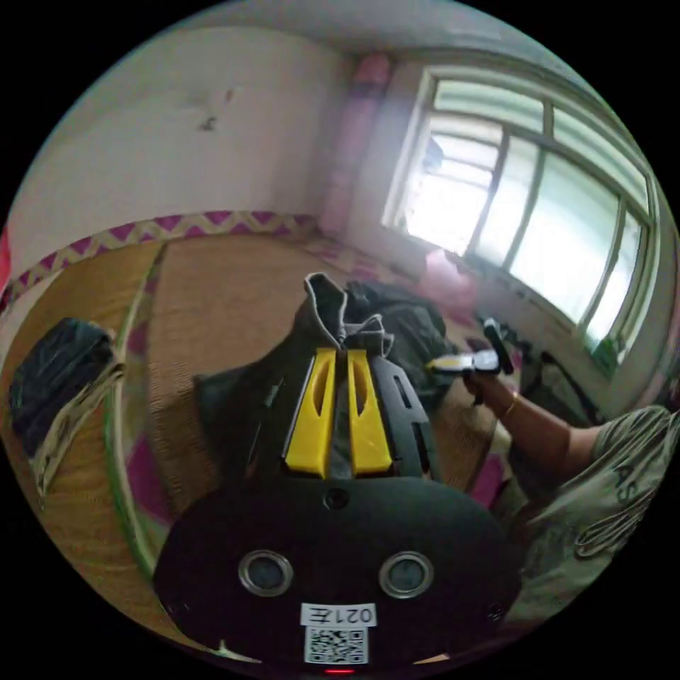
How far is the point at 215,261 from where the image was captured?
0.852m

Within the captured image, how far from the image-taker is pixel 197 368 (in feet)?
1.217

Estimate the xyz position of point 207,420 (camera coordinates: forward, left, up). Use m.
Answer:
(0.291, 0.245, -0.133)

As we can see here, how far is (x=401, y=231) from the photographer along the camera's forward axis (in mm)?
1609

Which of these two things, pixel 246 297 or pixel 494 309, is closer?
pixel 246 297

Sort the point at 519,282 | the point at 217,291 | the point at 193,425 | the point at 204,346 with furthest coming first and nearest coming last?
the point at 519,282 → the point at 217,291 → the point at 204,346 → the point at 193,425

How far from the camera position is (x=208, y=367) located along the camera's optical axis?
385mm

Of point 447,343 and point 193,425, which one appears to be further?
point 447,343

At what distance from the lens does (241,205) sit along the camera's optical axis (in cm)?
153.5

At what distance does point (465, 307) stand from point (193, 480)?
1.468 meters

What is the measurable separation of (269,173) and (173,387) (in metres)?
2.183

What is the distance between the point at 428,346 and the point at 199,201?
2.158 meters

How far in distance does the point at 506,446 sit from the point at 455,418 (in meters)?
0.221

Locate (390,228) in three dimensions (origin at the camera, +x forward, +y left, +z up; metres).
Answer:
(1.644, -0.422, 1.079)

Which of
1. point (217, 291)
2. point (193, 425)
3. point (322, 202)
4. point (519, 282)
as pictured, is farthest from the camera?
point (322, 202)

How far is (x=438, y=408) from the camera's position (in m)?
0.519

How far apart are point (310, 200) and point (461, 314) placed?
6.616ft

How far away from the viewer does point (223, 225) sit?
5.048 feet

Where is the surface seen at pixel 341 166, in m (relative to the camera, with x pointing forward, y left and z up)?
(1.560, 0.033, 1.815)

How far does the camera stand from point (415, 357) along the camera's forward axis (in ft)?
1.988

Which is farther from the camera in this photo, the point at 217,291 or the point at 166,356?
the point at 217,291

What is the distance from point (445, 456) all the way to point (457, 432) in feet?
0.322

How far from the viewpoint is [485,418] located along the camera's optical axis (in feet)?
1.742
